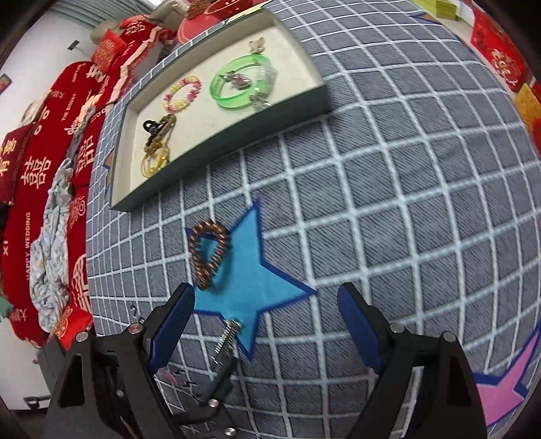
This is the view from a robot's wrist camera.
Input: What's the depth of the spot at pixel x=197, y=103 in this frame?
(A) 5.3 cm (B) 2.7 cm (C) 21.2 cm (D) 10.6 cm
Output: C
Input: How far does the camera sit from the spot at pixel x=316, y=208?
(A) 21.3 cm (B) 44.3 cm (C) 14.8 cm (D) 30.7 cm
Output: C
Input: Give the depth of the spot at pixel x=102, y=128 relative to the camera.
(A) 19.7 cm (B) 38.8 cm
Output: B
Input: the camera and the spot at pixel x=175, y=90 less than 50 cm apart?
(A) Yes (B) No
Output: A
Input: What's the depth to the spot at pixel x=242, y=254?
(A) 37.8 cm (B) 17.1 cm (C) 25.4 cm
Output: B
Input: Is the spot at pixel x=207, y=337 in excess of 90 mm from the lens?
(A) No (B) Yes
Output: B
